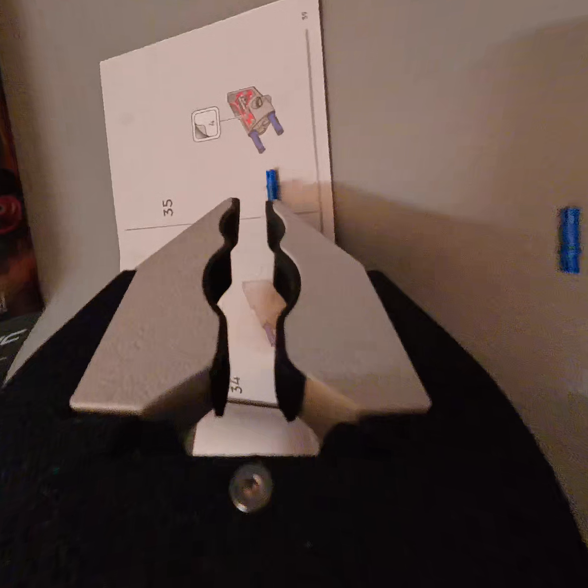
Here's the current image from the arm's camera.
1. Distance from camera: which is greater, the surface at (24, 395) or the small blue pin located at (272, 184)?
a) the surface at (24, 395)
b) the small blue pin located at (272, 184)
b) the small blue pin located at (272, 184)
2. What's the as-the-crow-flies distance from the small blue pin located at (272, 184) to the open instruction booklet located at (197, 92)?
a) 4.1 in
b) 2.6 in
b) 2.6 in
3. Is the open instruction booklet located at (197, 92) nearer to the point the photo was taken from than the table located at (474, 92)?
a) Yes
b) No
b) No
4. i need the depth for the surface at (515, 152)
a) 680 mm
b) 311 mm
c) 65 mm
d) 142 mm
d) 142 mm
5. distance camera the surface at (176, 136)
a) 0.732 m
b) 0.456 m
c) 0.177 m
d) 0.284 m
c) 0.177 m
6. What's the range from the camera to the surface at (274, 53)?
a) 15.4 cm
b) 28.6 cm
a) 15.4 cm
